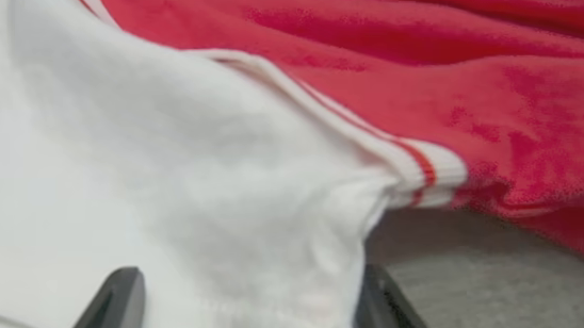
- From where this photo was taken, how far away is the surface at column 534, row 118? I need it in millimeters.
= 114
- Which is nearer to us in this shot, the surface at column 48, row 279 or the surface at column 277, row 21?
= surface at column 48, row 279
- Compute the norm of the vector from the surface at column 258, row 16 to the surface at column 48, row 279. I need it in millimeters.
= 109
